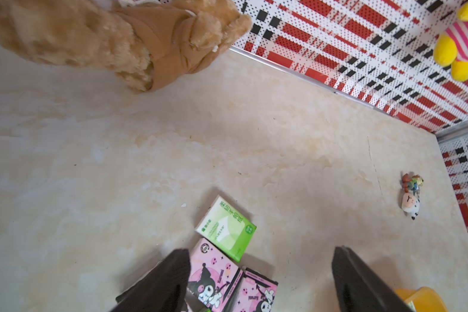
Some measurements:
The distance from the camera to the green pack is 0.282 meters.
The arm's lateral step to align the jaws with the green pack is 0.046 meters left.
